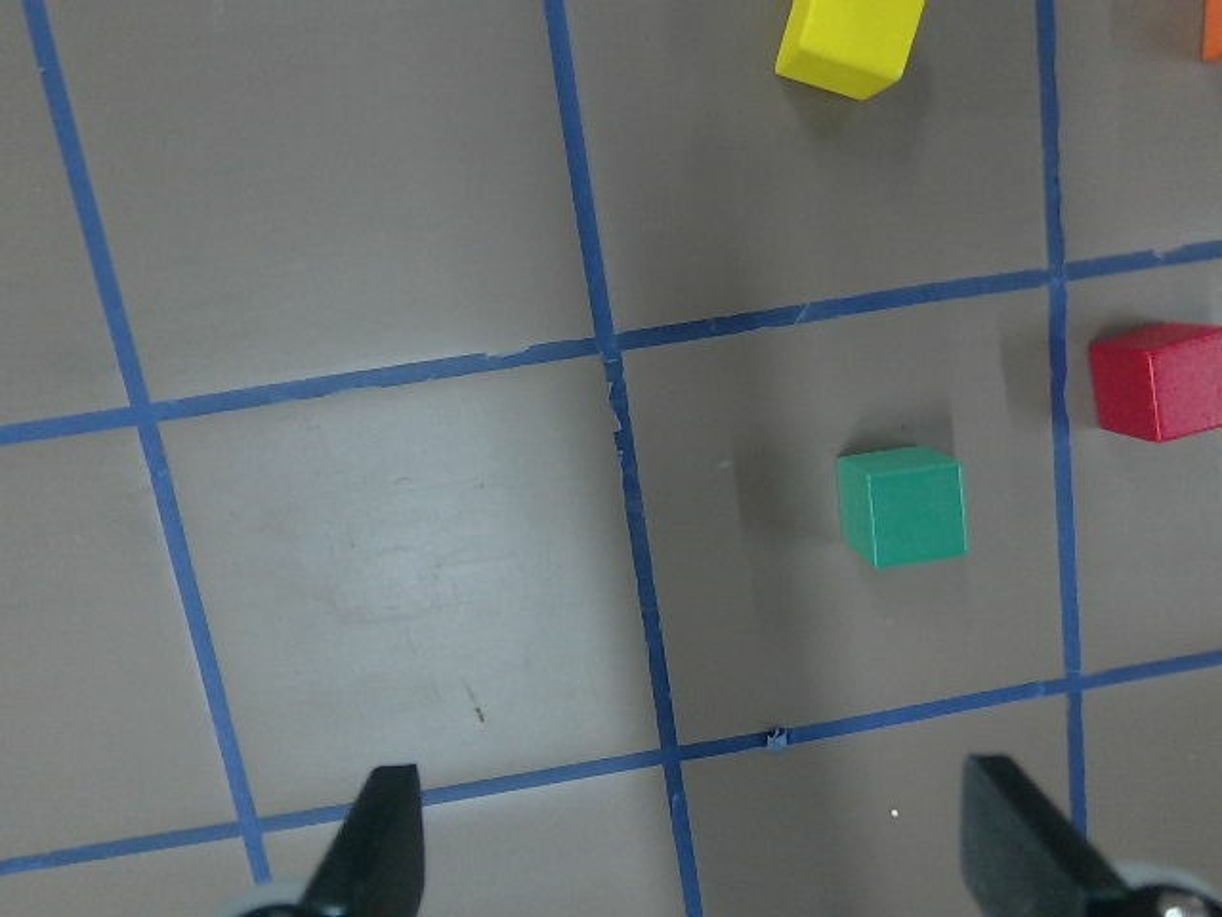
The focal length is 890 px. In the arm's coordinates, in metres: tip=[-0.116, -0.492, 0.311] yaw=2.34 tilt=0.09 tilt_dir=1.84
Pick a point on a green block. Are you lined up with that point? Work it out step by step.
Green block: pixel (902, 495)
Spot straight below the gripper: (595, 476)
Gap right in the image ≈ 0.151 m
Gap up in the image ≈ -0.007 m
Image right, in the arm's axes = (cos(yaw), sin(yaw)) = (cos(2.34), sin(2.34)) = (-0.696, 0.718)
Image up, in the arm's axes = (-sin(yaw), cos(yaw)) = (-0.718, -0.696)
Move = gap right × image right + gap up × image up = 0.151 × (-0.696, 0.718) + (-0.007) × (-0.718, -0.696) = (-0.100, 0.113) m
Target = tip + move = (-0.116, -0.492) + (-0.100, 0.113) = (-0.216, -0.379) m
Length of the move = √((-0.100)² + 0.113²) = 0.151 m
Lined up (within 0.02 m)? 0.151 ≥ 0.02, so no
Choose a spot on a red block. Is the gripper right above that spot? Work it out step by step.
Red block: pixel (1156, 373)
Spot straight below the gripper: (595, 476)
Gap right in the image ≈ 0.279 m
Gap up in the image ≈ 0.050 m
Image right, in the arm's axes = (cos(yaw), sin(yaw)) = (cos(2.34), sin(2.34)) = (-0.696, 0.718)
Image up, in the arm's axes = (-sin(yaw), cos(yaw)) = (-0.718, -0.696)
Move = gap right × image right + gap up × image up = 0.279 × (-0.696, 0.718) + 0.050 × (-0.718, -0.696) = (-0.230, 0.166) m
Target = tip + move = (-0.116, -0.492) + (-0.230, 0.166) = (-0.346, -0.326) m
Length of the move = √((-0.230)² + 0.166²) = 0.284 m
Lined up (within 0.02 m)? 0.284 ≥ 0.02, so no
